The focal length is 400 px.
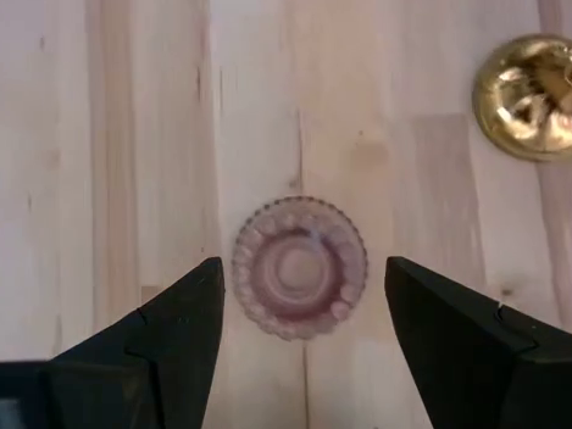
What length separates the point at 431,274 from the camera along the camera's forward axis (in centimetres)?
9.5

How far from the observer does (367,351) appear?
201mm

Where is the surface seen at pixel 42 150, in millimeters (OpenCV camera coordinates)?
(-135, -36, 215)

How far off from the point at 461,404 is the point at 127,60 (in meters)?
0.22

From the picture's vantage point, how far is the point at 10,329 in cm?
20.9

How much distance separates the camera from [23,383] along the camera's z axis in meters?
0.03

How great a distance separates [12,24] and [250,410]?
0.25m

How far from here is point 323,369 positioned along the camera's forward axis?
0.20 meters

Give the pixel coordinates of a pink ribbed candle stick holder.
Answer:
(298, 267)

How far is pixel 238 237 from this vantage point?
0.680 ft

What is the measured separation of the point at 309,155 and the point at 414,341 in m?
0.13

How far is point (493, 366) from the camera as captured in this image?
6.6cm

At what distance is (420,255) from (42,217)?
203mm

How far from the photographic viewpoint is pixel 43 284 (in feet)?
0.69

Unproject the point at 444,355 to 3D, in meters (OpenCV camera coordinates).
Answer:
(0.032, 0.028, 0.080)
